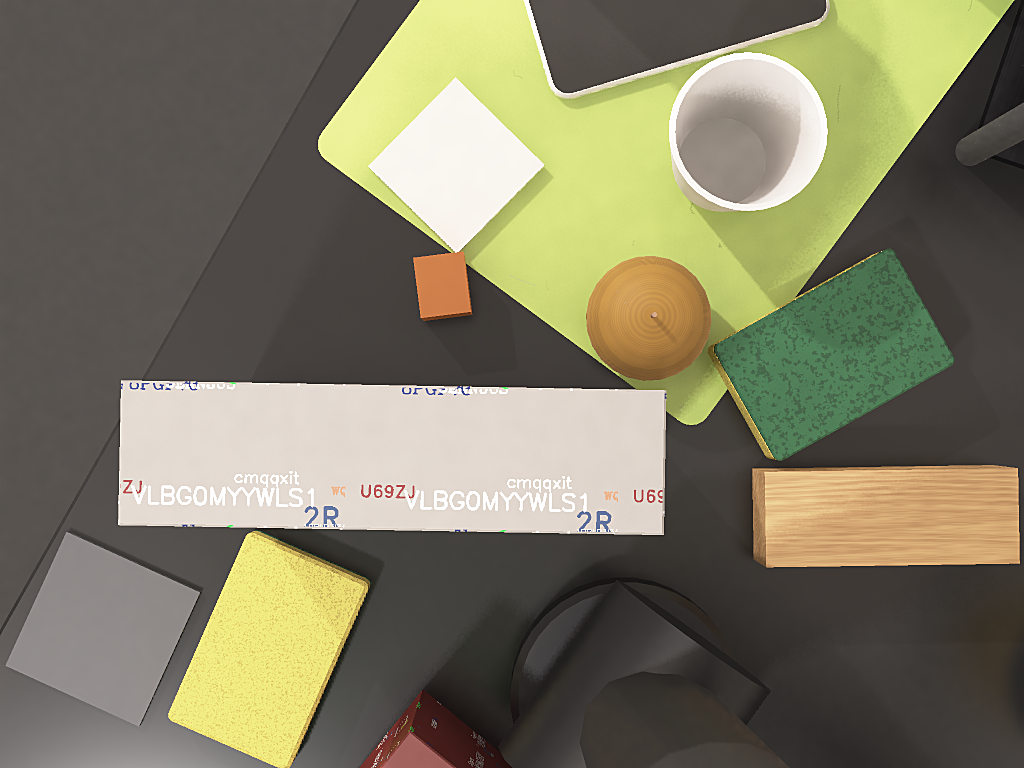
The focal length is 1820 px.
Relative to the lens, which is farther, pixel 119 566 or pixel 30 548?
pixel 30 548

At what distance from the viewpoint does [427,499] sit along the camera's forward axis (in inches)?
25.78

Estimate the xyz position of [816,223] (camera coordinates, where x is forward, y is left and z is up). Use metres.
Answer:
(0.965, -0.162, 0.085)

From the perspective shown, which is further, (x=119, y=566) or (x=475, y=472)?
(x=119, y=566)

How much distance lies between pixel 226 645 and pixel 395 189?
254 mm

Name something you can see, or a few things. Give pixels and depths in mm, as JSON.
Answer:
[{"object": "sponge", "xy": [269, 649], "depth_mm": 939}, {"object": "box", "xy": [392, 457], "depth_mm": 655}]

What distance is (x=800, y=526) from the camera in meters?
0.917

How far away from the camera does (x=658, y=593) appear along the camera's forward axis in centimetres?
93.0

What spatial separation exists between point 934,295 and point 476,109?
0.862 ft

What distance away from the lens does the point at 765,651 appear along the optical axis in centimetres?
96.4

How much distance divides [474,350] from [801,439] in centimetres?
17.8

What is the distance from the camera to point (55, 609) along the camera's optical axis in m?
0.959

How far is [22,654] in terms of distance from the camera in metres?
0.959

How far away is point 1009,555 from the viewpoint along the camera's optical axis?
0.917 metres

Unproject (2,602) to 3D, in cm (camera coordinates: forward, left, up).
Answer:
(190.1, 53.4, -22.9)

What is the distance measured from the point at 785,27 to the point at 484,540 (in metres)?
0.314

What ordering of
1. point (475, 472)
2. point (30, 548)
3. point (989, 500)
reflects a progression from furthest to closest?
point (30, 548)
point (989, 500)
point (475, 472)

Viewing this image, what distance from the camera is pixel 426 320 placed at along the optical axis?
3.158ft
